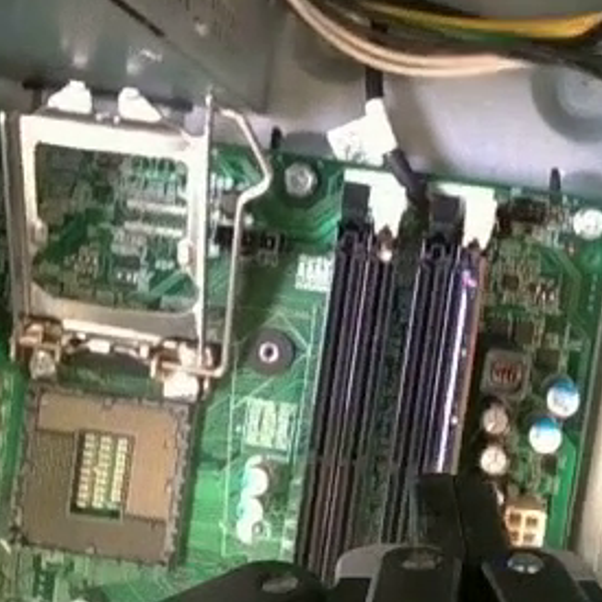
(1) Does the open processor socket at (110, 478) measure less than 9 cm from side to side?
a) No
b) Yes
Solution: b
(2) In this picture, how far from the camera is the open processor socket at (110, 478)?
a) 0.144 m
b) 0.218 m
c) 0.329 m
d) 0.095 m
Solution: b
